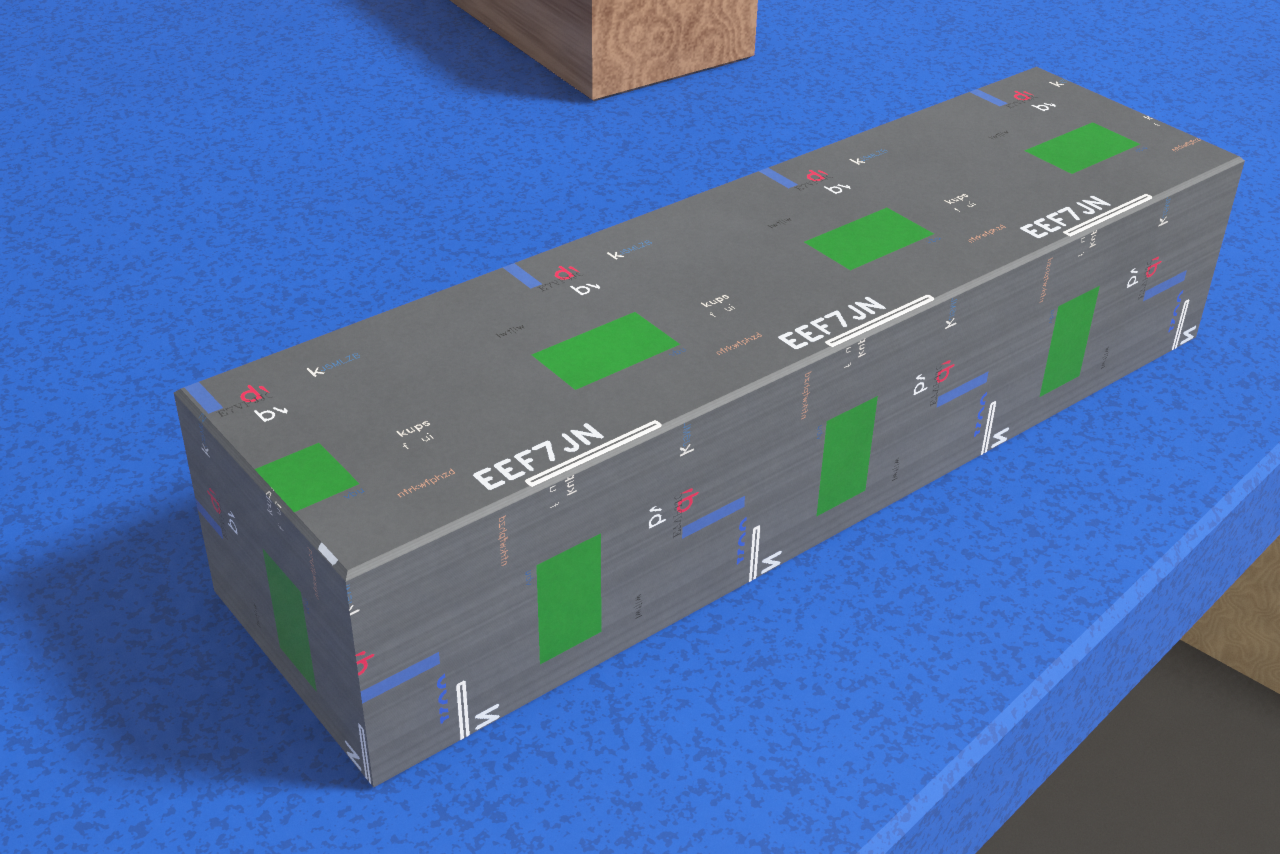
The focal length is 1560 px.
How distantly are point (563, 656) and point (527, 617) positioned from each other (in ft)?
0.041

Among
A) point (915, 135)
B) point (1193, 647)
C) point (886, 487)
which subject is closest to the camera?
point (886, 487)

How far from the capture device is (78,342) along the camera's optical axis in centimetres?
29.5

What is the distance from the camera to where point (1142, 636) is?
0.839 ft

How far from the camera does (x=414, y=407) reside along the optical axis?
0.703 ft

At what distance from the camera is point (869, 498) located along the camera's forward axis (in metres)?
0.254

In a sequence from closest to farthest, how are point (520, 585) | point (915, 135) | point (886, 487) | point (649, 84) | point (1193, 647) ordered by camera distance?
point (520, 585) → point (886, 487) → point (915, 135) → point (649, 84) → point (1193, 647)

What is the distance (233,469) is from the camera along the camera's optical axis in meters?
0.208

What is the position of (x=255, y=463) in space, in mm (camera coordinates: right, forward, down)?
(-50, 204, 5)

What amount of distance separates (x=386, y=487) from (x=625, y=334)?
0.154ft

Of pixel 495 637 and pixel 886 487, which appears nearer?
pixel 495 637

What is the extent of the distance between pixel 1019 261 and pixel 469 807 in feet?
0.393

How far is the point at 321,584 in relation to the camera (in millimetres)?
196

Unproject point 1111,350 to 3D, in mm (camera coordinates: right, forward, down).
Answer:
(85, 281, -14)

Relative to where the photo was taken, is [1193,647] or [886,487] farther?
[1193,647]

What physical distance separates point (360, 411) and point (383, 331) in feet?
0.064

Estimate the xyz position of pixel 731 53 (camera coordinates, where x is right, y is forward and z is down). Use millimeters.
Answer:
(23, 395, -94)

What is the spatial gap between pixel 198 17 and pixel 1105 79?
0.779 feet

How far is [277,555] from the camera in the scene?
0.206 meters

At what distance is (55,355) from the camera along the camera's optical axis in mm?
291

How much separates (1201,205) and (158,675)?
0.191 meters

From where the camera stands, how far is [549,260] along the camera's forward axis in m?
0.245
